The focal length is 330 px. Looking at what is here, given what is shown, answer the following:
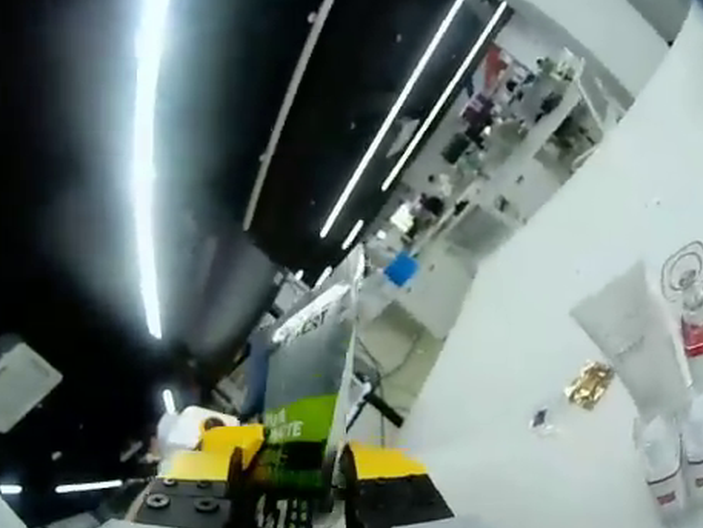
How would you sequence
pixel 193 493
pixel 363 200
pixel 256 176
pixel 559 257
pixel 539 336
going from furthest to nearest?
pixel 363 200, pixel 256 176, pixel 559 257, pixel 539 336, pixel 193 493

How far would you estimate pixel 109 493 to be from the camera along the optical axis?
3.326 m

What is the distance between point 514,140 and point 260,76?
9.365 ft

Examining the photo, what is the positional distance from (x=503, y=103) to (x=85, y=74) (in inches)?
174.13

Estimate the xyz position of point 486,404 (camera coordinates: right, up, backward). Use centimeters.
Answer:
(24.4, -22.9, -49.4)

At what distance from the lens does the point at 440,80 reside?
406.7 cm

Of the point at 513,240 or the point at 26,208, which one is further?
the point at 26,208

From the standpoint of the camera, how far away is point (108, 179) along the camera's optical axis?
6.169 feet

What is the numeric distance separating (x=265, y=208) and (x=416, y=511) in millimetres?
4151

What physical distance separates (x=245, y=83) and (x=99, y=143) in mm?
1350

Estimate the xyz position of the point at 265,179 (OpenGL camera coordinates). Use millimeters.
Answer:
(-955, 991, -3579)

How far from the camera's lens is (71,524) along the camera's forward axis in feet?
8.041

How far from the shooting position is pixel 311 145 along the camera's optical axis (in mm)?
3813

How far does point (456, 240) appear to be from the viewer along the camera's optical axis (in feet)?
7.366

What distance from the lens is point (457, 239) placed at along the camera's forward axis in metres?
2.230

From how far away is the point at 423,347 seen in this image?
11.754 feet

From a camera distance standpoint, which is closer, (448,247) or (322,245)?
(448,247)

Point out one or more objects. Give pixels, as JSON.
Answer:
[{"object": "gold wrapper", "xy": [589, 384]}, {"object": "white tube", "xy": [628, 337]}, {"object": "red-banded bottle", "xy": [697, 319]}, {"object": "green printed sachet", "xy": [300, 442]}, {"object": "table", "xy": [543, 519]}]
